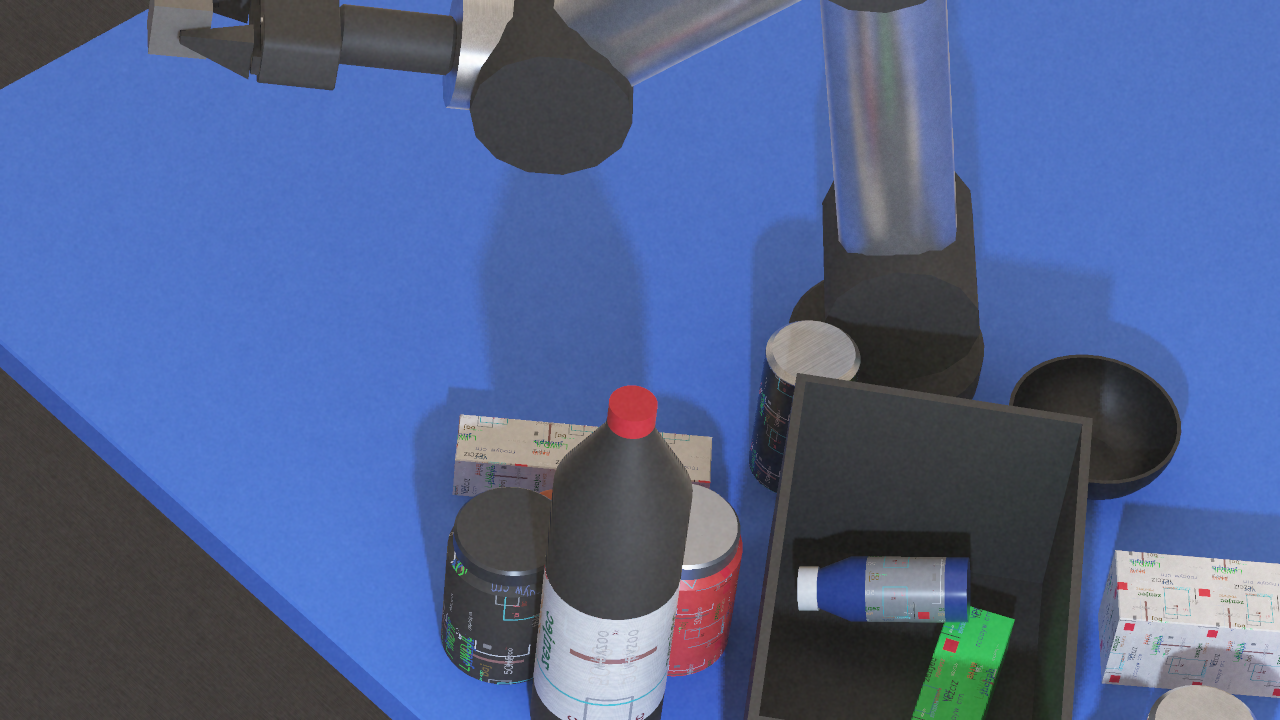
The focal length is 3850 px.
> Need depth of the cube seen at 175,21 from the camera.
256 centimetres
> How far away from the viewer does pixel 970,540 sit?
267 centimetres
> Find the depth of the bowl seen at 1118,413.
279 centimetres
> Give an estimate of the distance between pixel 688,663 and the bottle seen at 612,570.
21 centimetres
> Okay, pixel 432,651 versus pixel 721,107: which one's closer to the camera?
Pixel 432,651
